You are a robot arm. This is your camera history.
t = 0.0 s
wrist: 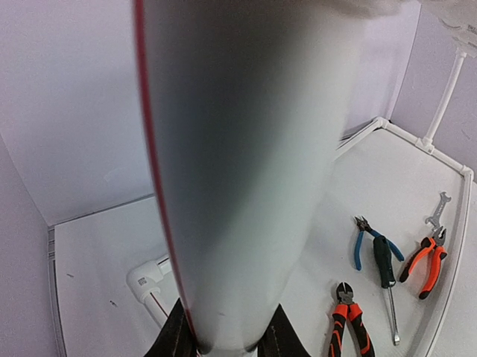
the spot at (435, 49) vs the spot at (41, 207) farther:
The spot at (435, 49)
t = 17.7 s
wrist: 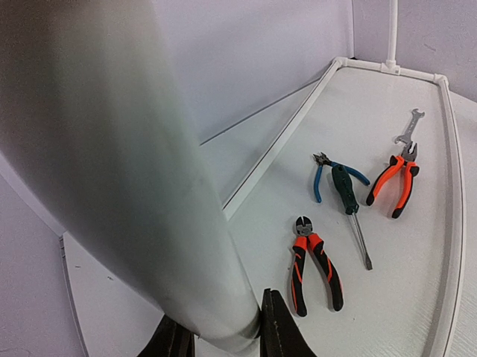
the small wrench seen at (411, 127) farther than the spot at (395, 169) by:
9.4 cm
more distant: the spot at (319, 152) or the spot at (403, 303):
The spot at (319, 152)
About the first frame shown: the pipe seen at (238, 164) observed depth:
3.4 cm
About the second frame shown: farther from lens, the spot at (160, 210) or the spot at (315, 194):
The spot at (315, 194)
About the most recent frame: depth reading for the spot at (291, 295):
31.2 cm
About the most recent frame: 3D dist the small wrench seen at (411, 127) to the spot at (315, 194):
32.0 cm
